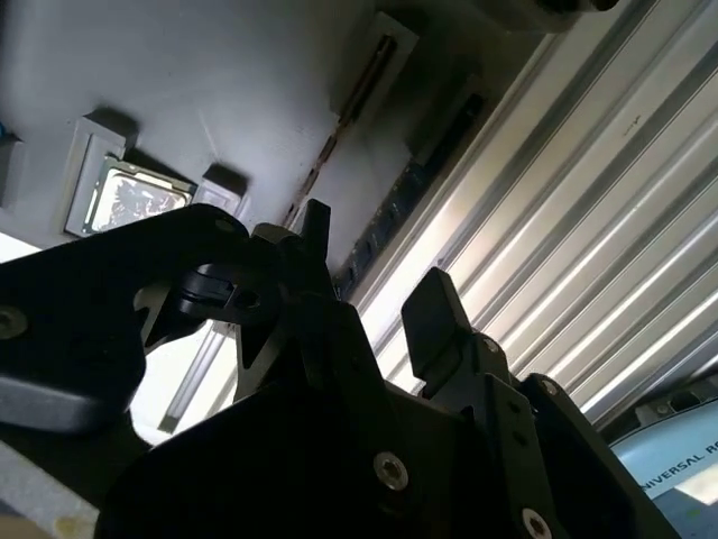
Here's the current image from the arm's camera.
Which is at less depth: the spot at pixel 270,216 or the spot at pixel 613,310? Return JSON.
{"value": "spot at pixel 270,216"}
Measure how far the spot at pixel 433,325 and the spot at pixel 85,244 are from each other. In centimeters, please. Return JSON.
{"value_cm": 9.2}
Tell which is farther away: the spot at pixel 350,354 or the spot at pixel 433,325. Return JSON.
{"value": "spot at pixel 433,325"}
Estimate how far from the lens the spot at pixel 27,65 is. In centimeters, please. Return JSON.
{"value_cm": 16.1}
How far does the camera sit from the spot at pixel 242,292? In centimeters, please. Return JSON.
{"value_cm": 10.1}
Determine the distance from the spot at pixel 242,292 to the spot at pixel 270,216. In centimeters, please. Return JSON.
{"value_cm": 9.8}
How far from the spot at pixel 27,65 is the spot at pixel 350,354? In centimeters, please. Return JSON.
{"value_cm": 16.9}
the depth at the spot at pixel 85,244? In centimeters, please. Return JSON.
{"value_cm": 8.1}
